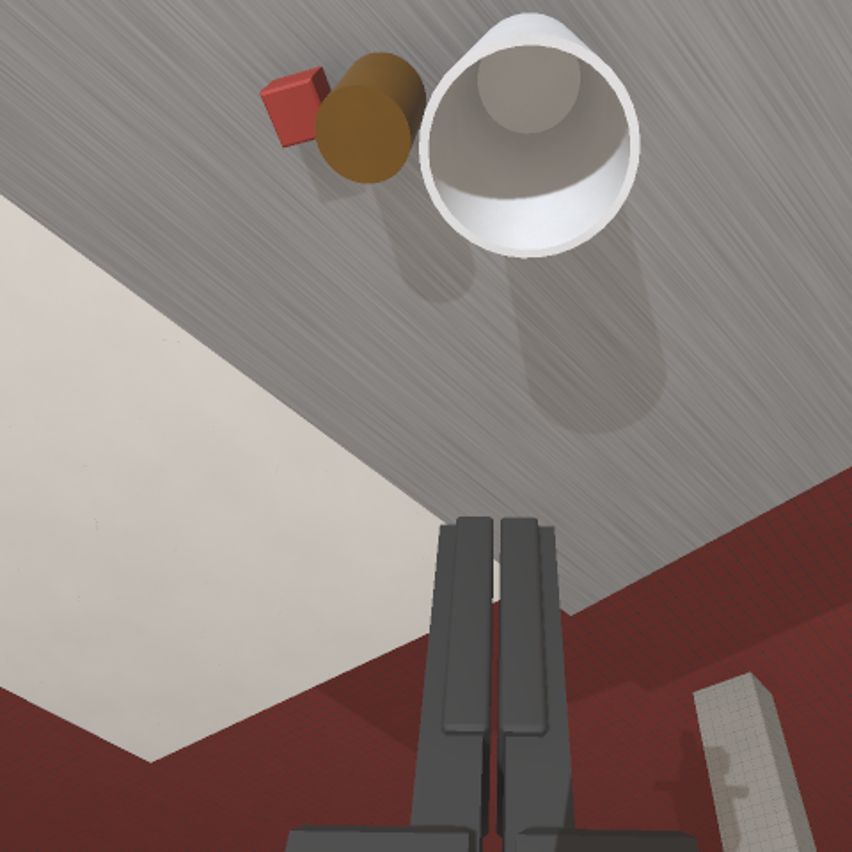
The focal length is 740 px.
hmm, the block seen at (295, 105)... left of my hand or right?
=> left
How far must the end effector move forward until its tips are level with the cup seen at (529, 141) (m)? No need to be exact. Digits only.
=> 0.25
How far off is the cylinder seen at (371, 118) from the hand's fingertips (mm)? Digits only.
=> 215
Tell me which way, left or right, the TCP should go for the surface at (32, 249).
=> left
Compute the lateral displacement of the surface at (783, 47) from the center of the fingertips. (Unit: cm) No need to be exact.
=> 11 right
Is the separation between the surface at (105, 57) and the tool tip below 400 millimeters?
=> Yes.
